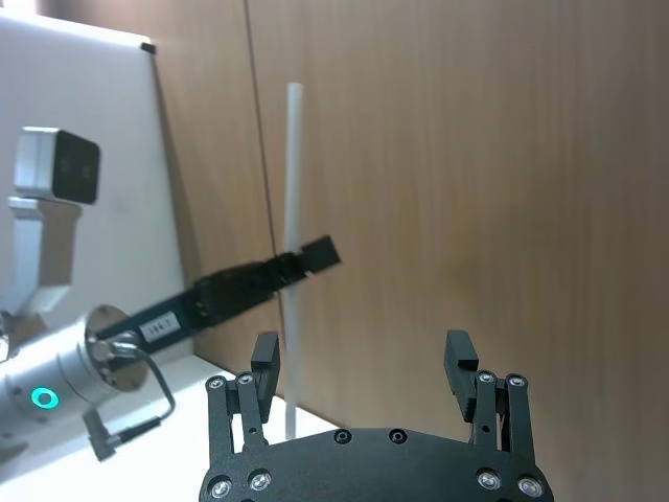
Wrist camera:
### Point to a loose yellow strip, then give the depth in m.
I don't see a loose yellow strip.

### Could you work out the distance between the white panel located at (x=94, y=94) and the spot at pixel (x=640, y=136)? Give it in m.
Roughly 0.843 meters in a straight line.

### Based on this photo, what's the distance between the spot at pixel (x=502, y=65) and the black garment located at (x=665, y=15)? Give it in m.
I don't see a black garment.

